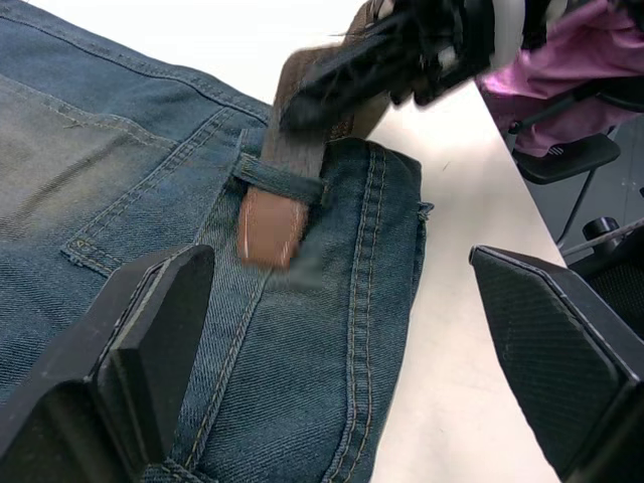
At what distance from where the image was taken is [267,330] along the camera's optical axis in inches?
7.16

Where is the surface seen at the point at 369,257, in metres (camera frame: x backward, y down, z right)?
(-0.216, 0.009, 0.027)

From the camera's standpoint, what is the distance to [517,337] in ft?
0.271

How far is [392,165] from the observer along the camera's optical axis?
25.3 centimetres

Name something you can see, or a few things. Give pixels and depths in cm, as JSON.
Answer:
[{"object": "belt", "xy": [293, 153], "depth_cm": 22.0}]

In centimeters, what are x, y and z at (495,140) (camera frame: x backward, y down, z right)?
(-35.2, -8.9, 15.6)

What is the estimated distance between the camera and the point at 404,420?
181mm

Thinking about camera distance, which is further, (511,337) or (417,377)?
(417,377)

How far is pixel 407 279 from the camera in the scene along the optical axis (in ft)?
0.702

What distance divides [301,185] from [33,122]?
19.3 cm

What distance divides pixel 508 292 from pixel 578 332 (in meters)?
0.022

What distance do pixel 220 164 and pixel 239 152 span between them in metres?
0.022

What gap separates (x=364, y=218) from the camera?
0.228m

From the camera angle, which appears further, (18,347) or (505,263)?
(18,347)

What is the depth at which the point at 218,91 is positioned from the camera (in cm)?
30.8

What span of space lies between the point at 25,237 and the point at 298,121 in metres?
0.152

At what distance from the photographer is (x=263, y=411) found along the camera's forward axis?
0.522ft

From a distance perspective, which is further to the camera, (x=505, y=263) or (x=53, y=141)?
(x=53, y=141)
